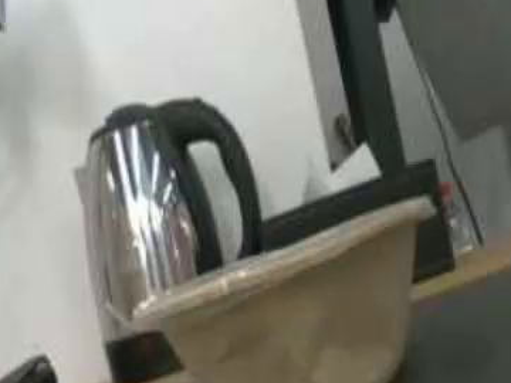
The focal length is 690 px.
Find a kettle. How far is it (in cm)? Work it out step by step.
Pixel: (152, 236)
Edges: (88, 250), (260, 230)
Span in the image = √((260 - 88)² + (250 - 230)²) = 173 px
Real span ≈ 19.9 cm
Depth = focal length × real span / span in the image = 690 × 19.9 / 173 = 79.4 cm
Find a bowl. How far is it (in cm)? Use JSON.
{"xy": [294, 335], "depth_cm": 32.3}
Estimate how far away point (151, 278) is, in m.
0.787
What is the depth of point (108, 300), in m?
0.795
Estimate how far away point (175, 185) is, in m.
0.809
